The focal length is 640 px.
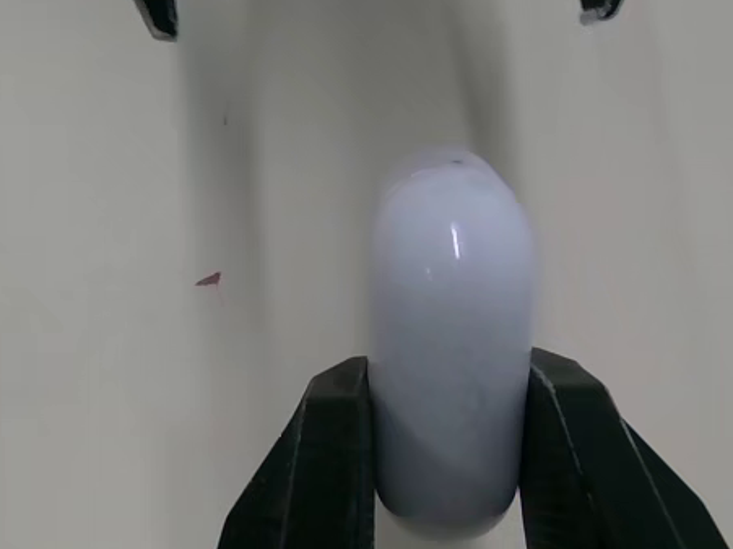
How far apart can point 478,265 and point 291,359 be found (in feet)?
0.368

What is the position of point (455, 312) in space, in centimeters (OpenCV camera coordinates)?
(1.0, 0.4, 7.3)

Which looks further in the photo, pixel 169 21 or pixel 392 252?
pixel 169 21

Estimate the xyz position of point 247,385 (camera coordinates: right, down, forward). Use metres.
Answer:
(-0.033, 0.031, 0.173)

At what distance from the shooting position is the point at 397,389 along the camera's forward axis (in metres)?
0.077

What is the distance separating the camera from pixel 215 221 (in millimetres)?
180

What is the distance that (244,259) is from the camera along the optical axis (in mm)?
180

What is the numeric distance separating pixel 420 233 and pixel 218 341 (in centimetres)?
11.2

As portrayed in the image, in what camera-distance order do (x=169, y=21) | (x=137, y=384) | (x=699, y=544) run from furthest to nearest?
1. (x=137, y=384)
2. (x=169, y=21)
3. (x=699, y=544)

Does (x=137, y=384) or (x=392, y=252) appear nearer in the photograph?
(x=392, y=252)

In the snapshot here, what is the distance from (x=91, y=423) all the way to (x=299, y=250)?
0.237 ft

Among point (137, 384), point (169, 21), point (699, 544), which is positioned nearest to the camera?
point (699, 544)

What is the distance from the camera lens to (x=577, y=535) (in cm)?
6.3

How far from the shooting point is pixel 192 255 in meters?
0.177

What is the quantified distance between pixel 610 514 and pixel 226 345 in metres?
0.131

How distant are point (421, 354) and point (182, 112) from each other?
135mm

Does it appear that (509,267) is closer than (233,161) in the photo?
Yes

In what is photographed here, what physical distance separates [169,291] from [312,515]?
0.122 meters

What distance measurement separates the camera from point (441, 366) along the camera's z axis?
0.243 ft

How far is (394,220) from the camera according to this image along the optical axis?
0.256 feet

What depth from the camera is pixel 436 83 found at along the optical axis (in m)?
0.205

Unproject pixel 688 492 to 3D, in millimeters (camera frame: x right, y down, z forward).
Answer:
(34, 23, 64)

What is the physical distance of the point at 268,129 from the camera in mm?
189
